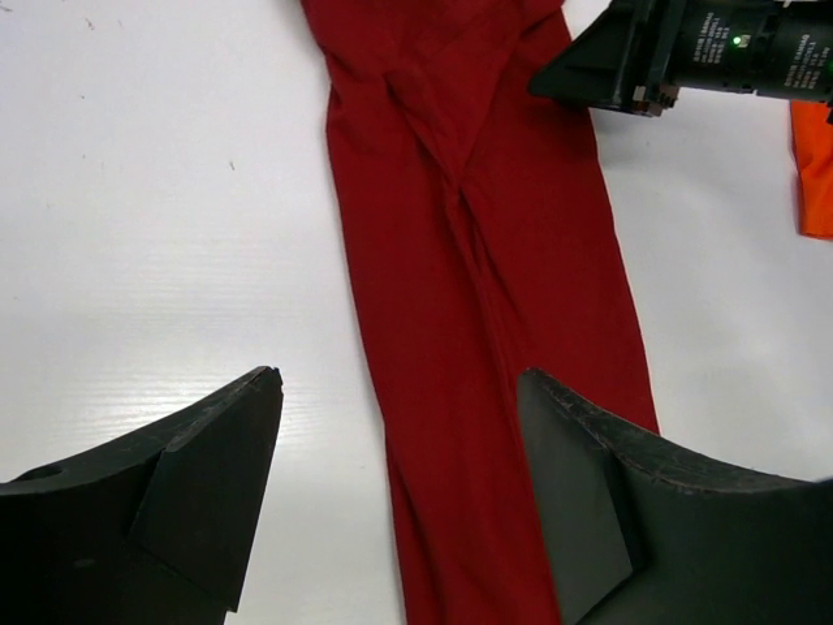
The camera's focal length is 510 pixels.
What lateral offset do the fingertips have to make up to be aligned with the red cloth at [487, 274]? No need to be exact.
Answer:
6 cm right or so.
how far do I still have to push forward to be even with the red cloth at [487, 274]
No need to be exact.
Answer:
Around 18 cm forward.
